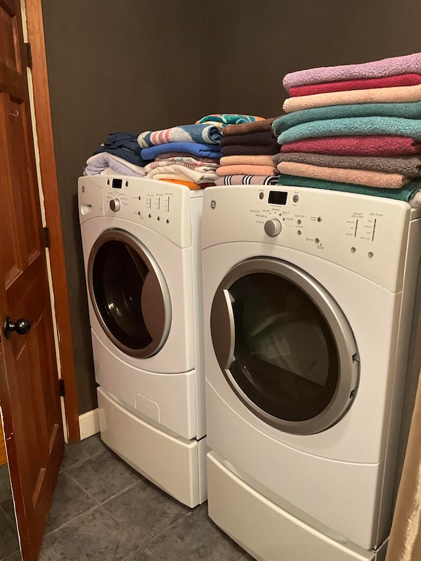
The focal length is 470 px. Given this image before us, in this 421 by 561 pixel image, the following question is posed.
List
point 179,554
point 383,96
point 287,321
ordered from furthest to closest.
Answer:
1. point 179,554
2. point 287,321
3. point 383,96

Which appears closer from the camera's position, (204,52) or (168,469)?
(168,469)

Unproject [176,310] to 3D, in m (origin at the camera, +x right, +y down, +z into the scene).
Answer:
(-0.11, 0.09, 1.47)

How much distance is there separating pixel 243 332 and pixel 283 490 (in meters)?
0.45

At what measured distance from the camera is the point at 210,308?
1.38 meters

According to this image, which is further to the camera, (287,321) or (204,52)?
(204,52)

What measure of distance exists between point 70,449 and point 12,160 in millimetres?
1257

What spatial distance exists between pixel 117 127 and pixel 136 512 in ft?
4.96

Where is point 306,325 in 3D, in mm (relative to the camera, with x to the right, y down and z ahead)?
(235, 110, 1152)

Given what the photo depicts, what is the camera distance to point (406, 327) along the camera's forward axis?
3.43 ft

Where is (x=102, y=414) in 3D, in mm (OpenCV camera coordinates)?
(-453, 559, 1964)

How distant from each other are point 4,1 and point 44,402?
1.32 meters

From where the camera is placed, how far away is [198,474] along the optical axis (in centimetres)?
163

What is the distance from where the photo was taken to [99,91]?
6.19 ft

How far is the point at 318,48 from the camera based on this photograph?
5.74 feet

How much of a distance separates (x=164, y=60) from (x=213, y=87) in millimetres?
277

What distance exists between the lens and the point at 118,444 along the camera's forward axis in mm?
1911

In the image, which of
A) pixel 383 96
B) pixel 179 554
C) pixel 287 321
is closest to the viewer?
pixel 383 96

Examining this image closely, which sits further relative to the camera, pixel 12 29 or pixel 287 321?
pixel 12 29

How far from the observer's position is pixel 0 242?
1.28 m

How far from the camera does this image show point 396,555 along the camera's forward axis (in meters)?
1.01

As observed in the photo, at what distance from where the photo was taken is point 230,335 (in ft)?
4.28

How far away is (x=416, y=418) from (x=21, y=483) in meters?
1.05
